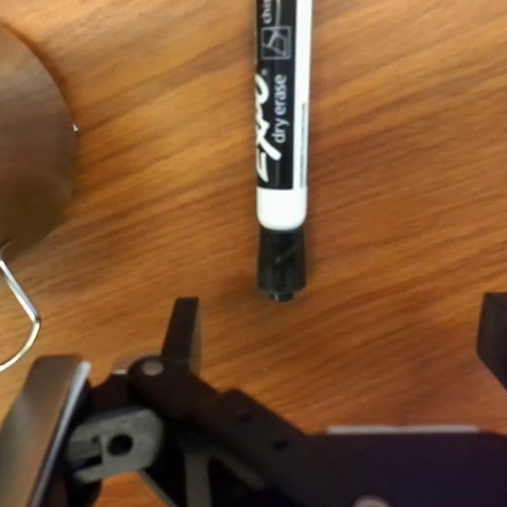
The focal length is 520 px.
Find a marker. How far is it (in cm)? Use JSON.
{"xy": [282, 126], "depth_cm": 17.3}
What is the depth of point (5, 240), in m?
0.146
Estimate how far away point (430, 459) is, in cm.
8.8
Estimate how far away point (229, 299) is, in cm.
21.2
